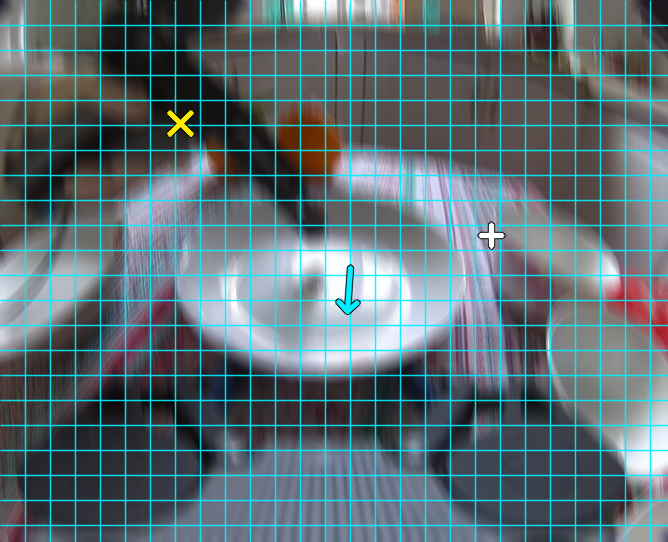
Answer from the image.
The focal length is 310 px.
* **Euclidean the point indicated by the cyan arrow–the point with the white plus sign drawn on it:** 18.9 centimeters
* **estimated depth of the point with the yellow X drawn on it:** 14.3 centimeters
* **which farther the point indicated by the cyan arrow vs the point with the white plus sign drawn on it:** the point with the white plus sign drawn on it
